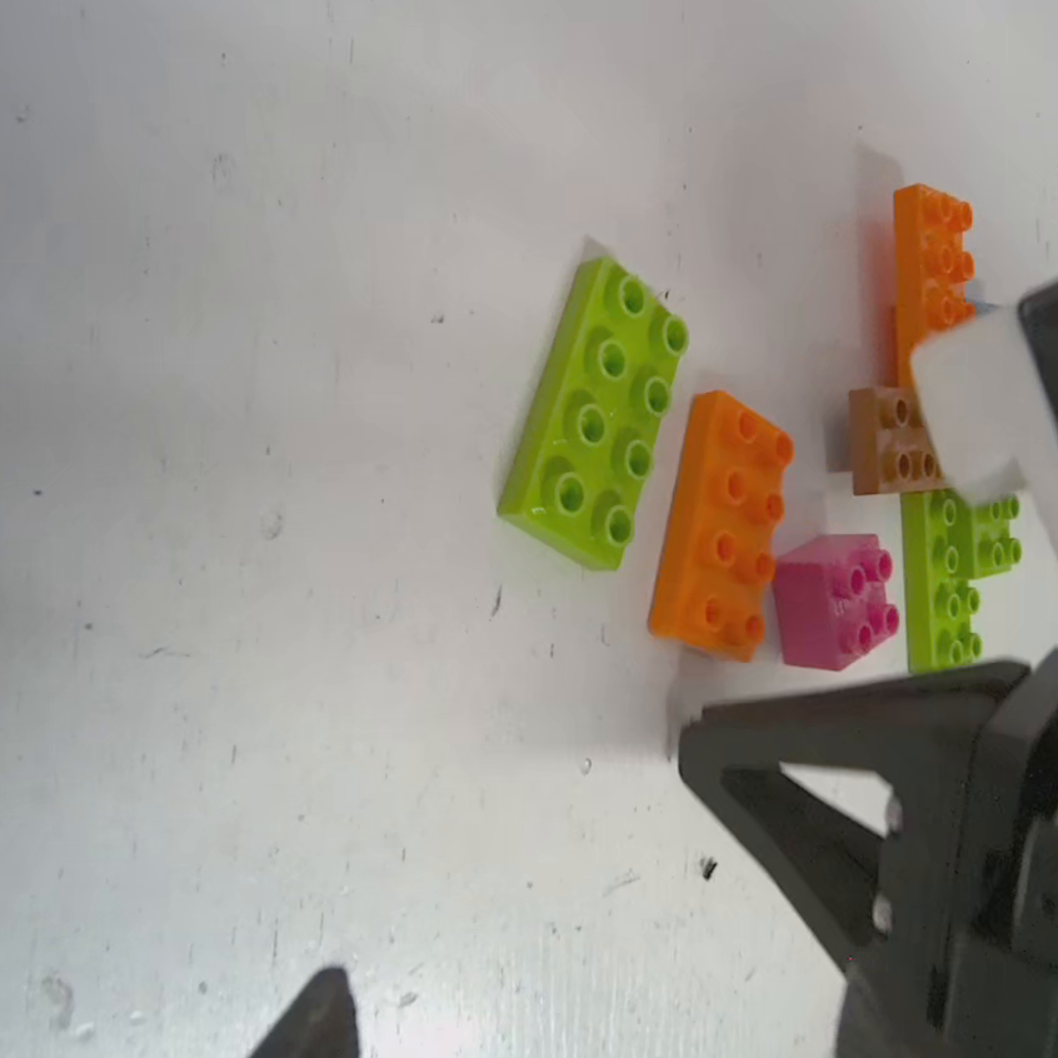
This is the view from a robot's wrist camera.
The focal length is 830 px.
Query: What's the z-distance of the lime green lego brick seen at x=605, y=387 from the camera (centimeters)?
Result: 20.0 centimeters from the camera.
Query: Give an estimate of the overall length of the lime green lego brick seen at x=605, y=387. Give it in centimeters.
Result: About 6.5 centimeters, I think.
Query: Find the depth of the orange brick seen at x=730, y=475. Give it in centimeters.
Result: Maybe 22.8 centimeters.
